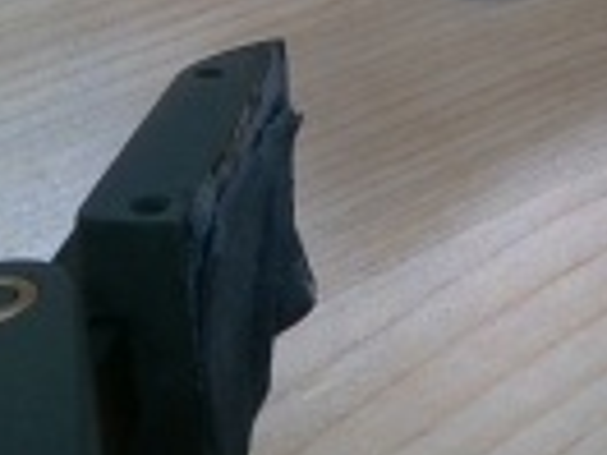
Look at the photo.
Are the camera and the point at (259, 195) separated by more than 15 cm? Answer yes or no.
no
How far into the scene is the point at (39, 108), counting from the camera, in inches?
around 6.4 in
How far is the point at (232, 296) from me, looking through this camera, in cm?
around 8.4 cm
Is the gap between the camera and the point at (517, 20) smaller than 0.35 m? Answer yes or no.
yes
